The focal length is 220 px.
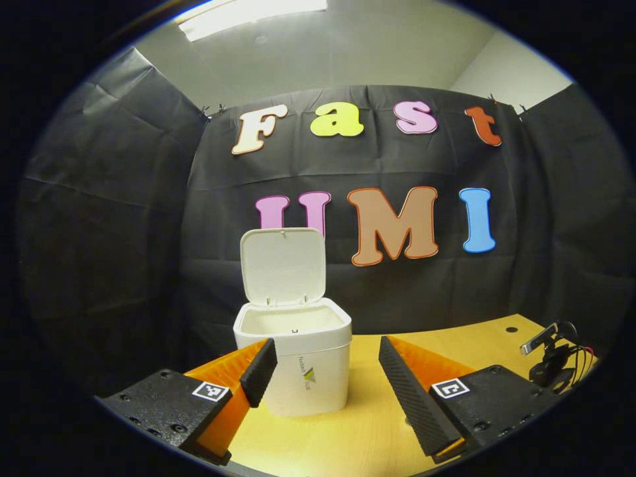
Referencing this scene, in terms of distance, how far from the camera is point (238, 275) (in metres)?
0.822

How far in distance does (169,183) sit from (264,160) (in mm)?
477

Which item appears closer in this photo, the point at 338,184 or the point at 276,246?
the point at 276,246

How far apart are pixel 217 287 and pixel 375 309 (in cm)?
67.5

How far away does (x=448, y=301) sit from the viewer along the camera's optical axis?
0.666 metres

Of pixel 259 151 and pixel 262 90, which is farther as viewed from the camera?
pixel 262 90

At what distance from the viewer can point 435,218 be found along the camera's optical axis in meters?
0.672

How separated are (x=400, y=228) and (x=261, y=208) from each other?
1.774ft

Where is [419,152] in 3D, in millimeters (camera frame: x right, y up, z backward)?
(383, 380, -673)

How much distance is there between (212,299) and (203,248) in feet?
0.872

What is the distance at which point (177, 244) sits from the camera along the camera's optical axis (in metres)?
0.845

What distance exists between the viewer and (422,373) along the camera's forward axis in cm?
7.9

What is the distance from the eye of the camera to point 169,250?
0.791 metres

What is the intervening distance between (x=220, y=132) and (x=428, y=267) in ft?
4.008

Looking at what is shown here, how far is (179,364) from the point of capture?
678 millimetres

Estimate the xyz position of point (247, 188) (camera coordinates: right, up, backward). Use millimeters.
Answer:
(-303, 242, -837)

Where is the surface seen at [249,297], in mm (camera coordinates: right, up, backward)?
(-154, -147, -433)

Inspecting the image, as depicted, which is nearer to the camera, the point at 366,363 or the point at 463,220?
the point at 366,363

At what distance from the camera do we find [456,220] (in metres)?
0.646

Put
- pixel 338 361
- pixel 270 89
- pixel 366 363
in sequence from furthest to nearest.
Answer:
pixel 270 89, pixel 366 363, pixel 338 361

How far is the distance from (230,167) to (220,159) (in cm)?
9.2

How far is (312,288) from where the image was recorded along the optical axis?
1.528 feet

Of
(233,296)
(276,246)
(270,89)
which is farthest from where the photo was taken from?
(270,89)
